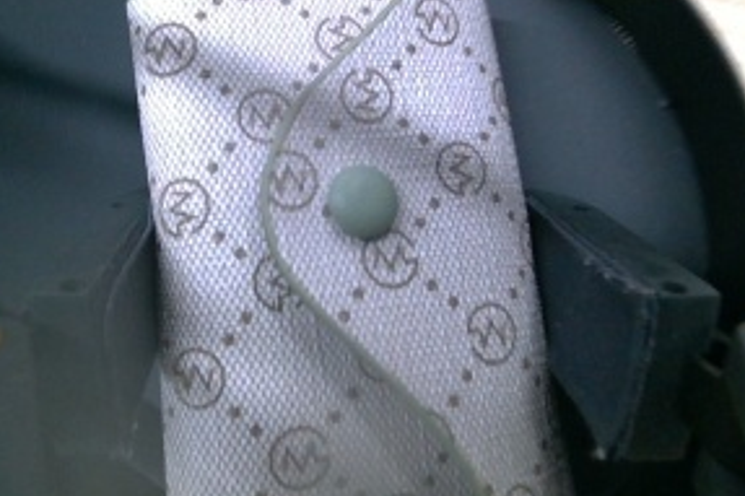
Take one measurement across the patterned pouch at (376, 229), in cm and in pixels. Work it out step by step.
Physical size ≈ 5.5 cm
Edge pixels: (159, 247), (524, 217)
Size in pixels = sqrt((524 - 159)^2 + (247 - 217)^2) = 366 px
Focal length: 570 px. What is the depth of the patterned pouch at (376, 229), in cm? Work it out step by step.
Depth = focal length * physical size / size in pixels = 570 * 5.5 / 366 = 8.6 cm
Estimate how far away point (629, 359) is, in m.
0.07
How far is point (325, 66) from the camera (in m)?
0.08
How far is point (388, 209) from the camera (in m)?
0.08
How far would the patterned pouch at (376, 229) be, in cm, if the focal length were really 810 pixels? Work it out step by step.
Depth = focal length * physical size / size in pixels = 810 * 5.5 / 366 = 12.2 cm
